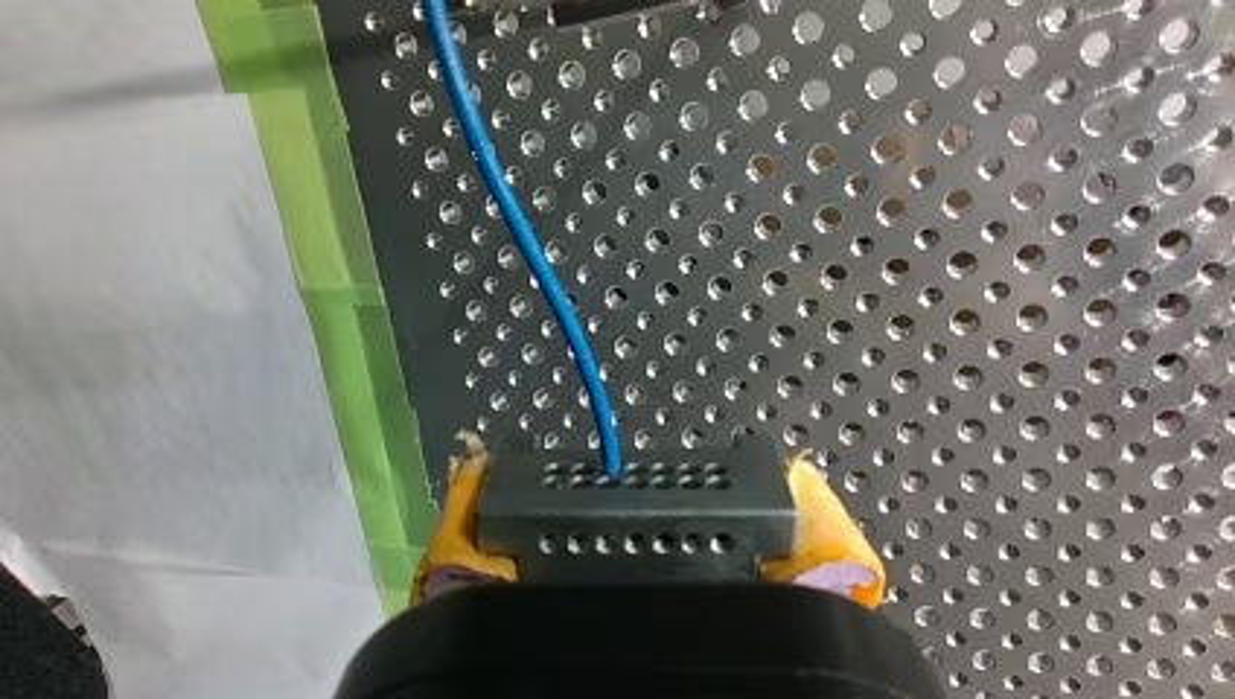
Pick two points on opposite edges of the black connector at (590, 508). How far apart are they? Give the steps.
Actual span ≈ 4.1 cm
Edge pixels: (479, 508), (793, 508)
Span in the image = 793 − 479 = 314 px
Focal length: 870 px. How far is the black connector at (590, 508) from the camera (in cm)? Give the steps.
Depth = focal length × actual span / span in the image = 870 × 4.1 / 314 = 11.4 cm
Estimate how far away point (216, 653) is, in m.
0.509
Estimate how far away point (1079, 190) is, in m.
0.268
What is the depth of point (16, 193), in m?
0.407
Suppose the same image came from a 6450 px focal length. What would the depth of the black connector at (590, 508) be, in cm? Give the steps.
Depth = focal length × actual span / span in the image = 6450 × 4.1 / 314 = 84.2 cm
